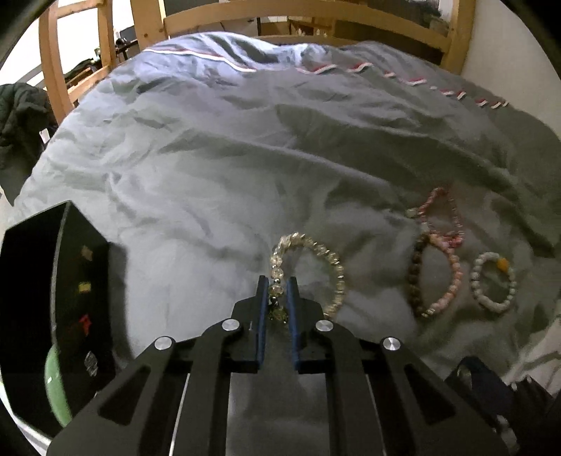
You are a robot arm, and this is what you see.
depth of the point at (x=422, y=238) About 14.8cm from the camera.
how far is it the point at (x=254, y=202) to the point at (x=357, y=151) I'd say 10.2cm.
Quick check: how far is the point at (x=297, y=95) from the point at (x=422, y=238)? approx 22.4cm
Straight-line distance, the point at (x=238, y=272) to the point at (x=370, y=171)? Around 13.9cm.
Give the depth of the point at (x=238, y=272) relative to the camera. It's about 13.9cm away.
How far from the camera would you say the point at (x=370, y=171) is? I'd estimate 17.4cm.
For my depth test, please say which of the point at (x=254, y=202) and the point at (x=297, y=95) is the farther object. Probably the point at (x=297, y=95).
